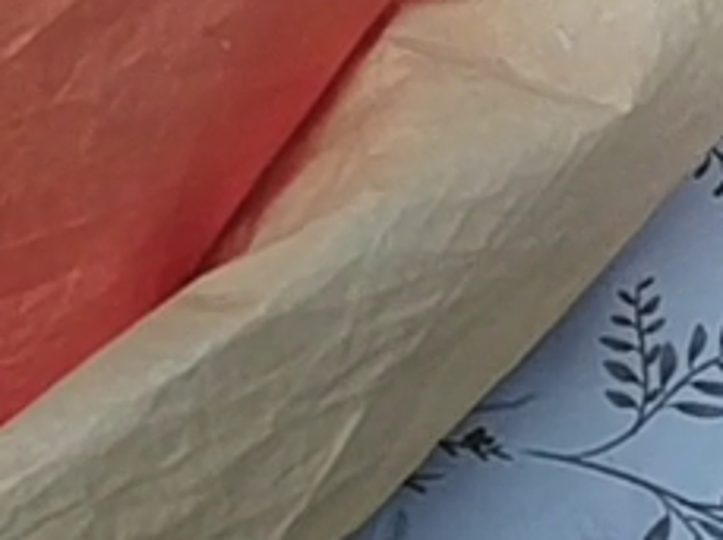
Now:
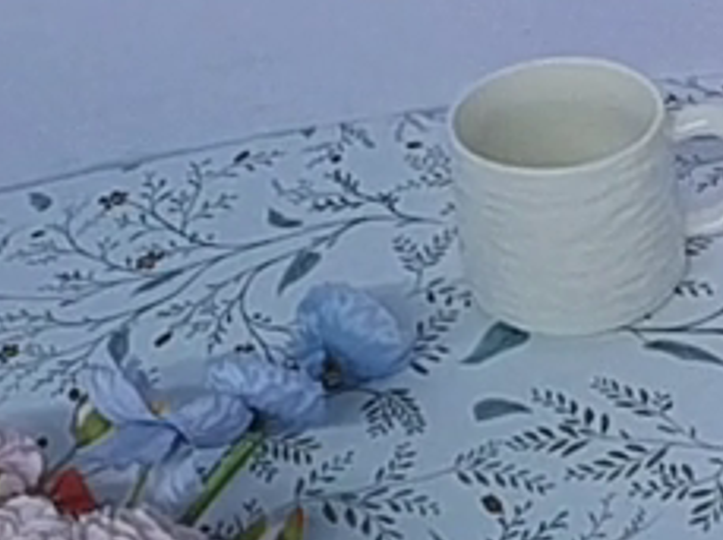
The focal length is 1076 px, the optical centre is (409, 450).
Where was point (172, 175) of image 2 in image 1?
out of view
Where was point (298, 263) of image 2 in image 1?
out of view
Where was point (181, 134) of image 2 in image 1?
out of view
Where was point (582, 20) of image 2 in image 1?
out of view
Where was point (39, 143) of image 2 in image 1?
out of view
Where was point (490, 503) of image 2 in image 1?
out of view
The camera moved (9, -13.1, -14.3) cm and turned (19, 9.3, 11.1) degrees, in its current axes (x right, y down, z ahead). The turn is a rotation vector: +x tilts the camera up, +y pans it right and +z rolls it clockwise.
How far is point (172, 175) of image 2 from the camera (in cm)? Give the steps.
In image 1: out of view, so can't triangulate
Estimated depth ≈ 60.6 cm
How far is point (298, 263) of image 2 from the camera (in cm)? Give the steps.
In image 1: out of view, so can't triangulate
Estimated depth ≈ 52.5 cm
